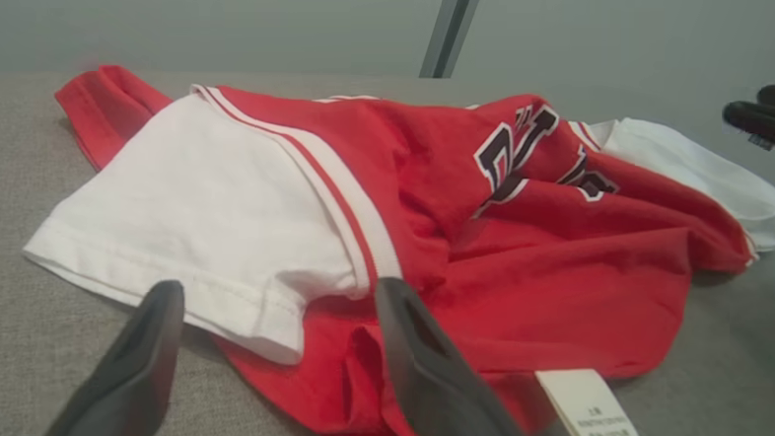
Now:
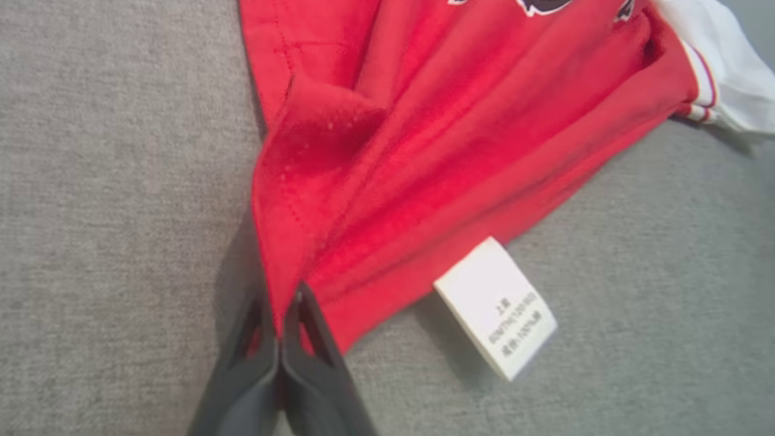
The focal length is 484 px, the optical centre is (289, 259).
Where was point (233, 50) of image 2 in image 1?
hidden
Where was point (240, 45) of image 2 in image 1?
hidden
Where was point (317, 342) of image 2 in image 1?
on the gripper
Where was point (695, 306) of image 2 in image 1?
out of view
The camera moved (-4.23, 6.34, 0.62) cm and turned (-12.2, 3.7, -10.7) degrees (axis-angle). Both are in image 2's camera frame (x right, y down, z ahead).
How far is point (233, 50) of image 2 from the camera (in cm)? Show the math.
Same point in image 1: hidden, so can't triangulate
Depth ≈ 15.8 cm
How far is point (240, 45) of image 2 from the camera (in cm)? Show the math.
Same point in image 1: hidden, so can't triangulate
Depth ≈ 16.0 cm
